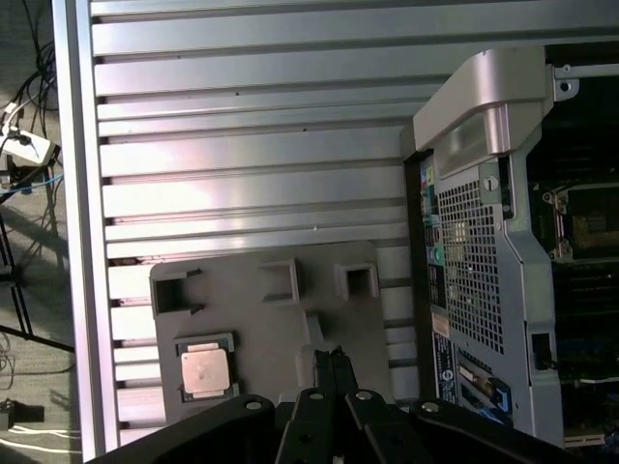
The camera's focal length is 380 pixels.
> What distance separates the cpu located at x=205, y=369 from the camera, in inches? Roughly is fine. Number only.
14
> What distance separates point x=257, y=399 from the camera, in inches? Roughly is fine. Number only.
4
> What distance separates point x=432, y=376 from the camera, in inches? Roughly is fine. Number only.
14
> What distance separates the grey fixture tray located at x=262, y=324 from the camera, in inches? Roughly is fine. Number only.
14
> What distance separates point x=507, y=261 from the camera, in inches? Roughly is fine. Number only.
9
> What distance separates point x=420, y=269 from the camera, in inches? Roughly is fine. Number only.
14
